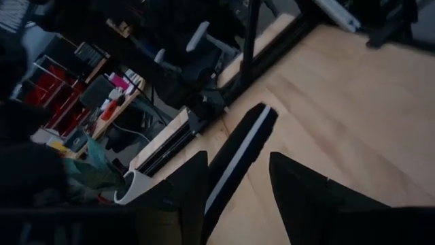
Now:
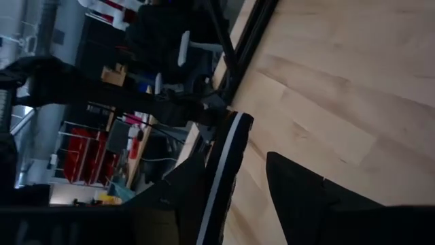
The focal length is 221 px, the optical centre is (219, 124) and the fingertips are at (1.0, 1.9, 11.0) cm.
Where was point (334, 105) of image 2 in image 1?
[326, 143]
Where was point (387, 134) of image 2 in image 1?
[362, 184]
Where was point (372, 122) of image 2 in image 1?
[353, 170]
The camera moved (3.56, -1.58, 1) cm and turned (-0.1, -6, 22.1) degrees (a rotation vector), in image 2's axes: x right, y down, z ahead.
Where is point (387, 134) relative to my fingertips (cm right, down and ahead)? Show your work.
Match in image 1: (362, 184)
Lens distortion: small
Without the rotation = (362, 184) rotated by (0.1, 6, -22.1) degrees = (410, 121)
Disparity in x = 410 - 387 = 23 px
Pixels from centre = 410 - 219 = 191 px
Depth = (focal length · move right - pixels from centre · move ahead) / disparity = (221 · 3.56 - 191 · 1) / 23 = (786.76 - 191) / 23 = 595.76 / 23 = 25.9 cm
Right of the camera ≈ 20.1 cm
Down from the camera ≈ 1.2 cm
Offset = (right, down, depth) - fingertips = (20.1, 1.2, 25.9) - (1.0, 1.9, 11.0) = (19.1, -0.7, 14.9) cm
Between the fingers? no
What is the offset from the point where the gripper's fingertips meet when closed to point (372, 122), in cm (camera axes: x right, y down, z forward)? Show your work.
Match in image 1: (353, 170)
Lens distortion: small
Without the rotation = (353, 170) rotated by (0.1, 6, -22.1) degrees = (395, 111)
Disparity in x = 395 - 372 = 23 px
Pixels from centre = 395 - 219 = 176 px
Depth = (focal length · move right - pixels from centre · move ahead) / disparity = (221 · 3.56 - 176 · 1) / 23 = (786.76 - 176) / 23 = 610.76 / 23 = 26.6 cm
Right of the camera ≈ 18.7 cm
Down from the camera ≈ -0.2 cm
Offset = (right, down, depth) - fingertips = (18.7, -0.2, 26.6) - (1.0, 1.9, 11.0) = (17.7, -2.1, 15.6) cm
Between the fingers? no
